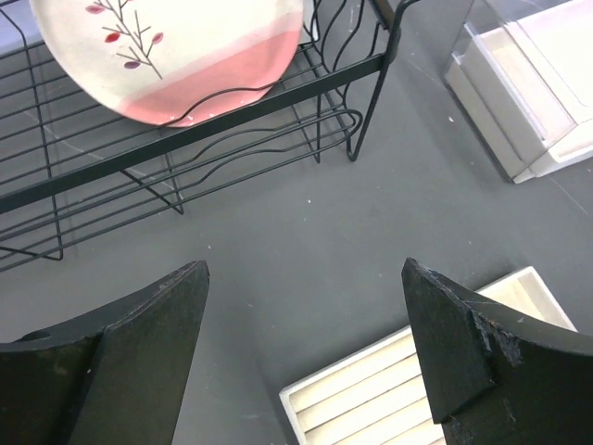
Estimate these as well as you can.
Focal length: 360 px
1. Depth comparison between the spot at (238, 224) and the spot at (67, 424): which is farther?
In terms of distance to the camera, between the spot at (238, 224) and the spot at (67, 424) the larger belongs to the spot at (238, 224).
2. Depth comparison between the spot at (7, 289) and the spot at (208, 425): which is farther?
In terms of distance to the camera, between the spot at (7, 289) and the spot at (208, 425) the larger belongs to the spot at (7, 289).
3. Depth comparison between the spot at (562, 306) and the spot at (224, 121): which is farther?
In terms of distance to the camera, between the spot at (562, 306) and the spot at (224, 121) the larger belongs to the spot at (562, 306).
4. Would the spot at (29, 279) be more than 20 cm from the camera in this shot? True or false?
true
